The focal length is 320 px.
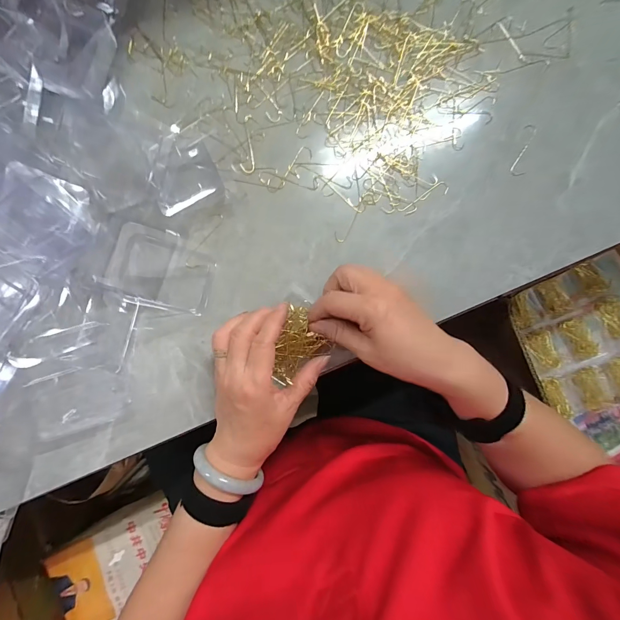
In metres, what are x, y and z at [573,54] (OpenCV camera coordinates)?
(0.310, -0.301, 0.380)

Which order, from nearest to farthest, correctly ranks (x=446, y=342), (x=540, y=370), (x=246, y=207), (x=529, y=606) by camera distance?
1. (x=529, y=606)
2. (x=446, y=342)
3. (x=246, y=207)
4. (x=540, y=370)

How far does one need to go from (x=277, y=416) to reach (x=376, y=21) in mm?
436

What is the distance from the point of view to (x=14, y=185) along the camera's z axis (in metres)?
0.292

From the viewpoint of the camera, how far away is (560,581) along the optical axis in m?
0.189

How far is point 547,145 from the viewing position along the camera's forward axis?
0.366 metres

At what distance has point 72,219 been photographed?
310 millimetres

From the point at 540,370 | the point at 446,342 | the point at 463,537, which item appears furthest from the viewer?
the point at 540,370

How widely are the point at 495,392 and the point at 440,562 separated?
0.449 feet

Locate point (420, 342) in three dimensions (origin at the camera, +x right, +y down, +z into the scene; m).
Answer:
(0.090, 0.027, 0.262)

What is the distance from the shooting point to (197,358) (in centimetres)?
32.0

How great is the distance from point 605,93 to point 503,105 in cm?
12.9

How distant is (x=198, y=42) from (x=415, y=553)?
506 millimetres

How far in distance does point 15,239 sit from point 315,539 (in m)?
0.362

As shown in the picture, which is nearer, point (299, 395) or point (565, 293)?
point (299, 395)

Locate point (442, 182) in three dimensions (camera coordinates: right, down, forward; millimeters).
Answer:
(144, -139, 350)

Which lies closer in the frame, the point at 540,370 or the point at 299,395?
the point at 299,395

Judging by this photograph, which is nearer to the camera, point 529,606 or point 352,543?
point 529,606

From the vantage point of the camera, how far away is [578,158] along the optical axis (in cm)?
36.8

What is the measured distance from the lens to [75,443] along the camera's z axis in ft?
1.008

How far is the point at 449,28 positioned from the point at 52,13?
404 mm

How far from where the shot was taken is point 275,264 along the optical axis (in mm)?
329

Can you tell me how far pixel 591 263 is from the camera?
1.993 feet
